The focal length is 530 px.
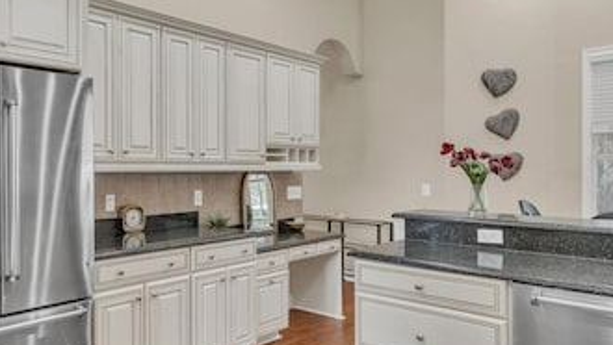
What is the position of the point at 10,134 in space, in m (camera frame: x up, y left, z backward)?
(0.17, 1.33, -2.18)

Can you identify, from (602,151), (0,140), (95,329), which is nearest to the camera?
(0,140)

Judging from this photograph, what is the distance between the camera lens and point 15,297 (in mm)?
2208

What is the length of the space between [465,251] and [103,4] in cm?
247

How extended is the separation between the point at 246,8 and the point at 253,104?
95 centimetres

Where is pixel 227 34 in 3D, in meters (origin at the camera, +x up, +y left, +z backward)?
(1.03, 0.61, -3.93)

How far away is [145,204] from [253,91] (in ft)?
4.14

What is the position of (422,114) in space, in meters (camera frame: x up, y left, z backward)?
(0.60, -1.13, -5.84)

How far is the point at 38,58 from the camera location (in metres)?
2.36

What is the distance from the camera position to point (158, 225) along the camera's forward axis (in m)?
3.78

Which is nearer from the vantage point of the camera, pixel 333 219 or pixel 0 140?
pixel 0 140

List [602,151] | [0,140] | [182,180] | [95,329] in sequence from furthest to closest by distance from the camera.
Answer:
1. [602,151]
2. [182,180]
3. [95,329]
4. [0,140]

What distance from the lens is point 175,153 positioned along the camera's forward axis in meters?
3.56

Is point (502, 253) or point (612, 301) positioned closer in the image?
point (612, 301)

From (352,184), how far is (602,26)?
274cm

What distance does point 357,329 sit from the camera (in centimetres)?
292

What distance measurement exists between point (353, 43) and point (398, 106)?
33.9 inches

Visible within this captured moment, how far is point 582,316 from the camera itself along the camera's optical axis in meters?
2.30

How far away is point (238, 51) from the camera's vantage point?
4.09 meters

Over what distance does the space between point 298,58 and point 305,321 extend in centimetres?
231

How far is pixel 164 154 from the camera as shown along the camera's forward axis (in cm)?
347

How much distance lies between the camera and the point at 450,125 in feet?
18.6
